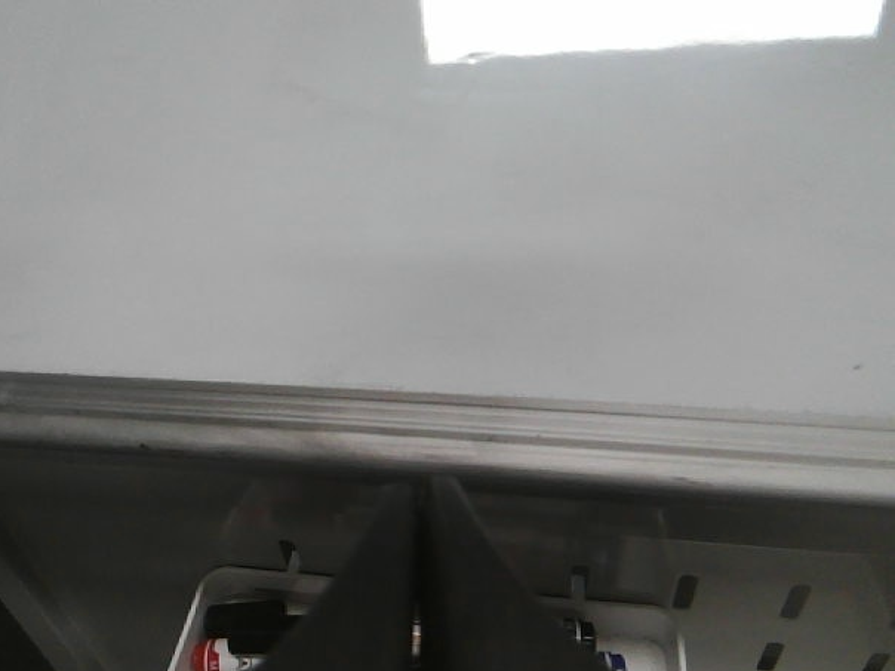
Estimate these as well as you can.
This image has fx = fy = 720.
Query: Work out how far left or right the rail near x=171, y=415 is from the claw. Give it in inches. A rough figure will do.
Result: 3 inches to the left.
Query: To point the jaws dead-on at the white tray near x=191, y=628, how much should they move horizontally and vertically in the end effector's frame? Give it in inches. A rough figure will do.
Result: 4 inches to the left / 6 inches down.
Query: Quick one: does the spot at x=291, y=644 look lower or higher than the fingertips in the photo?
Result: Lower.
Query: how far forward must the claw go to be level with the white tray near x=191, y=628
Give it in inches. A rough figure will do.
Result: ~6 inches.
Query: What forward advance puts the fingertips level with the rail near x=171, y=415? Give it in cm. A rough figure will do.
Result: ~8 centimeters.
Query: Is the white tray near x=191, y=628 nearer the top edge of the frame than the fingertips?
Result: No.
